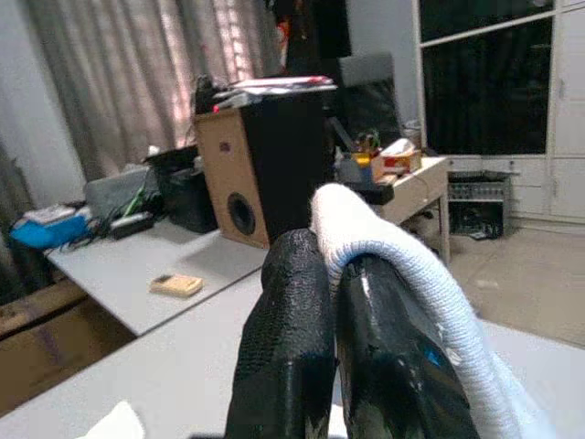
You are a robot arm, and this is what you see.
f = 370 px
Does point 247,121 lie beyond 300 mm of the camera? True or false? true
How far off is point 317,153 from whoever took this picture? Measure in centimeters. approximately 96.7 cm
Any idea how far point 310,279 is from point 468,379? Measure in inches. approximately 1.5 in
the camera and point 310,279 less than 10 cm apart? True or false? true
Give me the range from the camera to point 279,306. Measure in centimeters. approximately 6.5 cm
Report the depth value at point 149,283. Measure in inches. approximately 35.1 in
